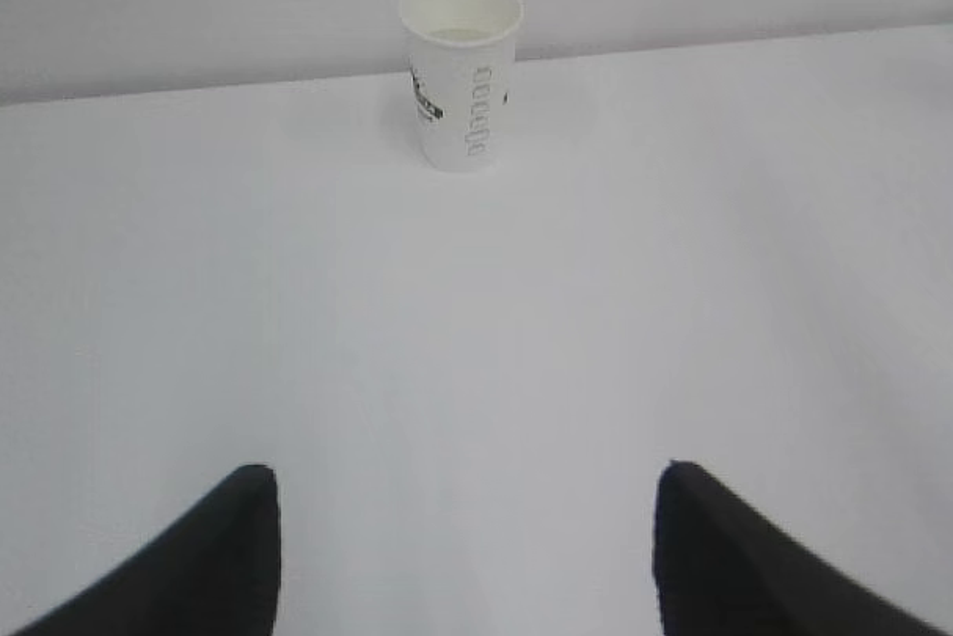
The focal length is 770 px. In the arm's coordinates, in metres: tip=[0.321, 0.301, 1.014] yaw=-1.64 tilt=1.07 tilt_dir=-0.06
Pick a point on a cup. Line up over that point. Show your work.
Cup: pixel (462, 69)
Where the gripper would land: below the image
Offset right in the image ≈ 0.000 m
Offset up in the image ≈ 0.393 m
Image right, in the arm's axes = (cos(yaw), sin(yaw)) = (cos(-1.64), sin(-1.64)) = (-0.069, -0.998)
Image up, in the arm's axes = (-sin(yaw), cos(yaw)) = (0.998, -0.069)
Move = offset right × image right + offset up × image up = 0.000 × (-0.069, -0.998) + 0.393 × (0.998, -0.069) = (0.392, -0.027) m
Goal = tip + move = (0.321, 0.301) + (0.392, -0.027) = (0.713, 0.274) m
Distance to move = √(0.392² + (-0.027)²) = 0.393 m
Already lined up (within 0.02 m)? 0.393 ≥ 0.02, so no
